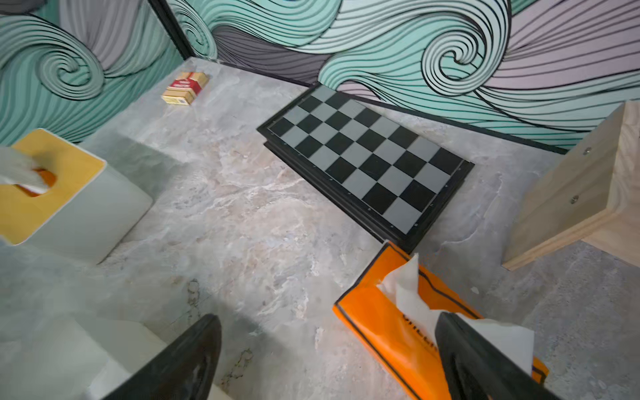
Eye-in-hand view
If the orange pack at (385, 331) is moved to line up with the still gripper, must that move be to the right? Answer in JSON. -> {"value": false}
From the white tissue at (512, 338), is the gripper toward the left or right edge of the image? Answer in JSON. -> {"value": "left"}
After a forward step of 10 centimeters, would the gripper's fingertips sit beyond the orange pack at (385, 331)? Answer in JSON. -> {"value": true}
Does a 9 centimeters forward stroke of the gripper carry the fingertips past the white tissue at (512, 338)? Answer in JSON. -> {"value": true}
